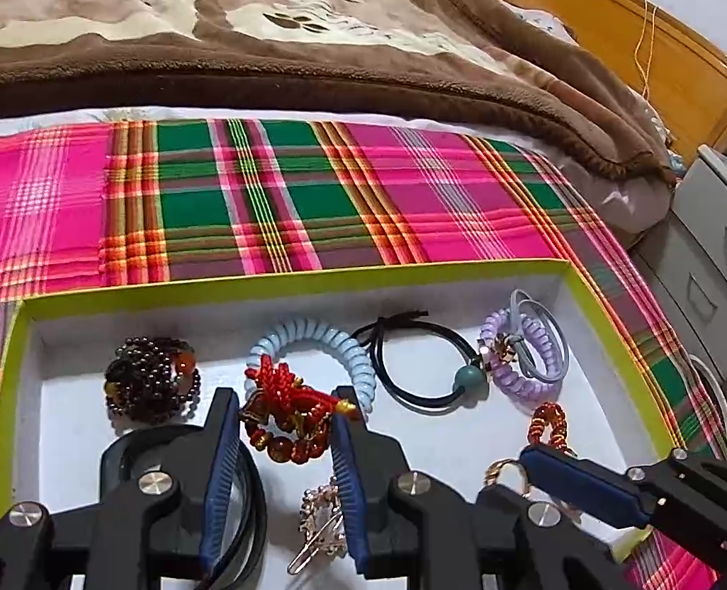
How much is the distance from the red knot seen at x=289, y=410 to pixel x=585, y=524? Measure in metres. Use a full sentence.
The direct distance between the red knot seen at x=289, y=410 and pixel x=585, y=524 works out to 0.157 m.
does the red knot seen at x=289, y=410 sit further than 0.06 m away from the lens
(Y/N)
Y
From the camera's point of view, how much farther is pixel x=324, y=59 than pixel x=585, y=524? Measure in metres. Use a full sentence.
With pixel x=585, y=524 set to zero depth, pixel x=324, y=59 sits at 0.360 m.
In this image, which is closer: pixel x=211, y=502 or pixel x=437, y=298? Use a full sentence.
Between pixel x=211, y=502 and pixel x=437, y=298, the one that comes first in depth is pixel x=211, y=502.
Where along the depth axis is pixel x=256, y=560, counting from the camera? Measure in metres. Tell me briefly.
Pixel x=256, y=560 is at a depth of 0.119 m.
